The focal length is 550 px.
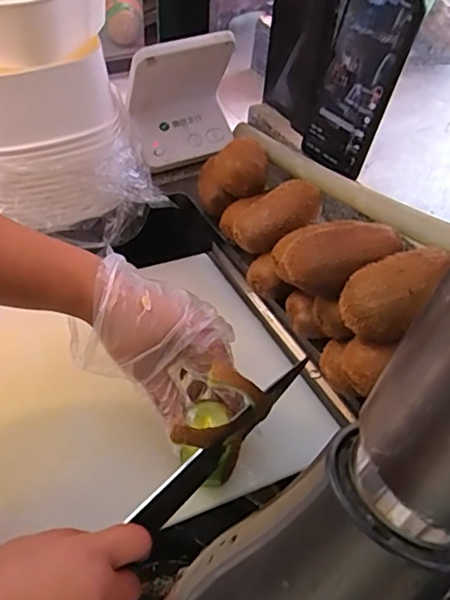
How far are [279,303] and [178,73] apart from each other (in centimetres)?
28.5

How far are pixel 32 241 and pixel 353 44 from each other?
1.109ft

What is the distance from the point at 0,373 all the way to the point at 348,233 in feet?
1.02

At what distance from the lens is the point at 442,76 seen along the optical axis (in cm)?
256.3

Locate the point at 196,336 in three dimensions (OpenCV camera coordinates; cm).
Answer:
(-2.1, 2.5, 36.3)

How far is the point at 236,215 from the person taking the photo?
1.664 feet

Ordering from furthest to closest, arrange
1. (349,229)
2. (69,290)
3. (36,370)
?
(36,370) → (349,229) → (69,290)

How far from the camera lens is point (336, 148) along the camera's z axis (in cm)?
54.6

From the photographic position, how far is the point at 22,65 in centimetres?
46.4

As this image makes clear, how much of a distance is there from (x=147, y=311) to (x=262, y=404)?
97 mm

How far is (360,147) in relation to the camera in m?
0.52

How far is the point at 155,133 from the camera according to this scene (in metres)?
0.62

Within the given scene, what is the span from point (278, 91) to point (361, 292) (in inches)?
14.43

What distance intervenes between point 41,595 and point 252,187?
0.39m

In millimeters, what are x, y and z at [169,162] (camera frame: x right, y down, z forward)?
(-67, -155, 618)

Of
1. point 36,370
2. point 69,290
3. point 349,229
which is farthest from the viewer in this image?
point 36,370

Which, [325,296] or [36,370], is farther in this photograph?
[36,370]

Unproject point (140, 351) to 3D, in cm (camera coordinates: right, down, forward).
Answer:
(-5.8, 3.4, 35.5)

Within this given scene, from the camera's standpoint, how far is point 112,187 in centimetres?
54.7

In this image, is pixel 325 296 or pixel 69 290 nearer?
pixel 69 290

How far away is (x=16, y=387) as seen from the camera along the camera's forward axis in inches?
17.86

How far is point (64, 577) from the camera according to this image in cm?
26.4

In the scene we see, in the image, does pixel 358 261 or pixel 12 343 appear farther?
pixel 12 343
